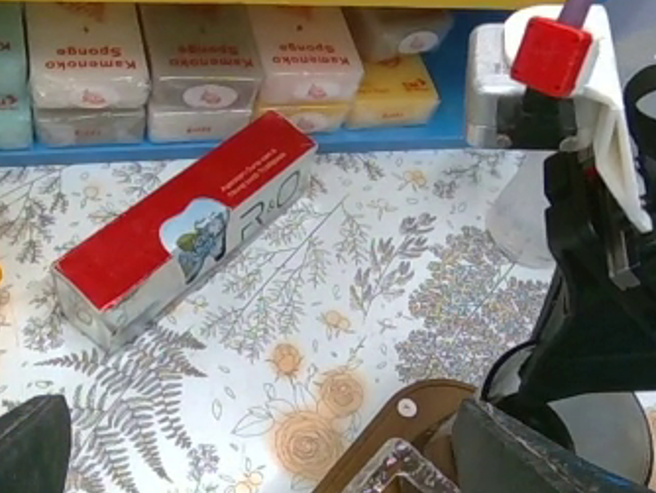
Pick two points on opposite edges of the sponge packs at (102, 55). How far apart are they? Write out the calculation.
Actual span: about 6.8 cm
Opposite edges: (30, 55), (144, 55)
Apparent span = 144 - 30 = 114 px
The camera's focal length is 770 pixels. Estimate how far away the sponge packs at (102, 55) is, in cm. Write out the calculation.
Depth = focal length * actual span / apparent span = 770 * 6.8 / 114 = 45.9 cm
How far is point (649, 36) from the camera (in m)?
0.419
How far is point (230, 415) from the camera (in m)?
0.447
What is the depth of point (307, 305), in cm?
49.5
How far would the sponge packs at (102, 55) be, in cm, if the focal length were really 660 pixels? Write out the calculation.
Depth = focal length * actual span / apparent span = 660 * 6.8 / 114 = 39.4 cm
